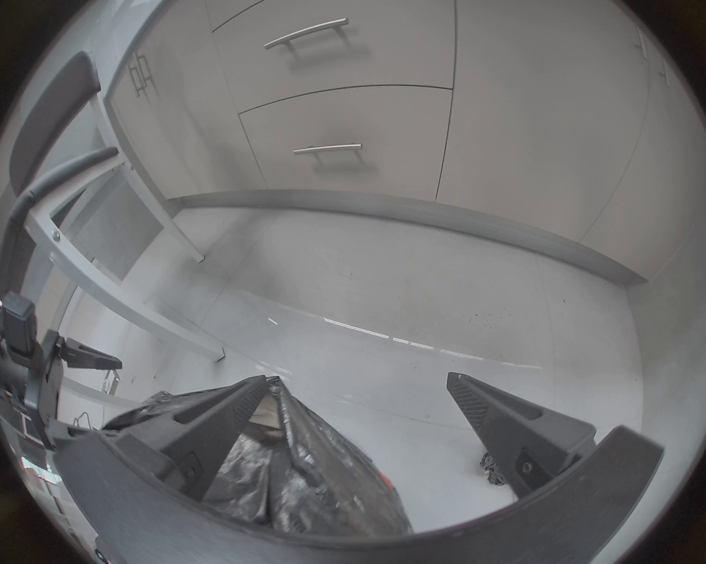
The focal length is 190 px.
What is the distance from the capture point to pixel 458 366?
296mm

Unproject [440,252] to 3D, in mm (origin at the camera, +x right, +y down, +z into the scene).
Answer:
(213, -72, 439)

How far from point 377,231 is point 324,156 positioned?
23.1cm

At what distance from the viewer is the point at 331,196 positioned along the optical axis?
522mm

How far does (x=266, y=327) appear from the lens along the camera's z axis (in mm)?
380

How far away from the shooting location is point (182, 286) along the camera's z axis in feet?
1.58

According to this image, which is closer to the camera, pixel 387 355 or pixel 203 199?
pixel 387 355

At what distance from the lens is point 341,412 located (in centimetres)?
27.6

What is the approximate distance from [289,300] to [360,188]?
30.0 centimetres

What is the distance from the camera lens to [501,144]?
22.6 cm

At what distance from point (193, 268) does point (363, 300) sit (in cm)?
57.1

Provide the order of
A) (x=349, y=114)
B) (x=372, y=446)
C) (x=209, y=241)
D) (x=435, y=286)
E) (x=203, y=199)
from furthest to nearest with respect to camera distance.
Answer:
(x=203, y=199)
(x=209, y=241)
(x=435, y=286)
(x=349, y=114)
(x=372, y=446)

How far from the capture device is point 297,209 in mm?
608

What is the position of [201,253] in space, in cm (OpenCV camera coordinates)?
(-50.5, -9.4, 52.8)

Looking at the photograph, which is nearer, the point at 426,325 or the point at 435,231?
the point at 426,325

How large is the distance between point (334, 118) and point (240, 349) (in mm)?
500

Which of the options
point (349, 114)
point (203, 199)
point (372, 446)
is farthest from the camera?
point (203, 199)

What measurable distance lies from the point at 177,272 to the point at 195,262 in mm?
90

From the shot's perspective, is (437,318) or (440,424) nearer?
(440,424)

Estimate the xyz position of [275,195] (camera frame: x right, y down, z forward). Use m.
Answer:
(-0.262, -0.294, 0.587)

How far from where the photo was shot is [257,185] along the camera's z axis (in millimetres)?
492

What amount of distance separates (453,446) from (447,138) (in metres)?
0.51

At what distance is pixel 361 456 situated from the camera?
0.736 ft
